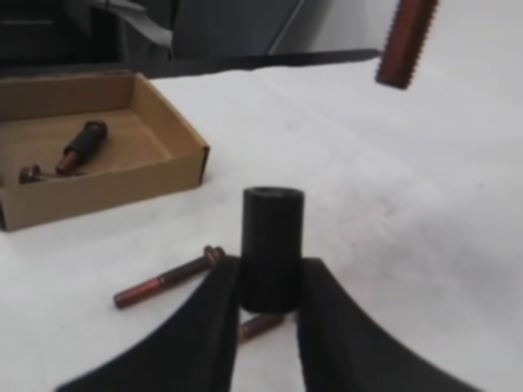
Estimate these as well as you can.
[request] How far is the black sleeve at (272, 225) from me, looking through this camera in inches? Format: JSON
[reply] {"estimate_in": 4.4}
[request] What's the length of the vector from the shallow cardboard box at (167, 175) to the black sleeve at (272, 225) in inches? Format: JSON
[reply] {"estimate_in": 9.0}
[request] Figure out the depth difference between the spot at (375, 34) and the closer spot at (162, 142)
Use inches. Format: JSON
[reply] {"estimate_in": 18.9}
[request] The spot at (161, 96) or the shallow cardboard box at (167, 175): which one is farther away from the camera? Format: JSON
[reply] {"estimate": "spot at (161, 96)"}
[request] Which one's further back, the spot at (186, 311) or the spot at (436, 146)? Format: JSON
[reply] {"estimate": "spot at (436, 146)"}
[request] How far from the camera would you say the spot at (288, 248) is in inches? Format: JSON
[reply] {"estimate_in": 4.4}
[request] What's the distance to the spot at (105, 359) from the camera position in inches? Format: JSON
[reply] {"estimate_in": 8.5}
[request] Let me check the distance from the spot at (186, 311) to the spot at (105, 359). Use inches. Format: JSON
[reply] {"estimate_in": 6.4}
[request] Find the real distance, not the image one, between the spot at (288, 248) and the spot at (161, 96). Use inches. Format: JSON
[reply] {"estimate_in": 12.5}
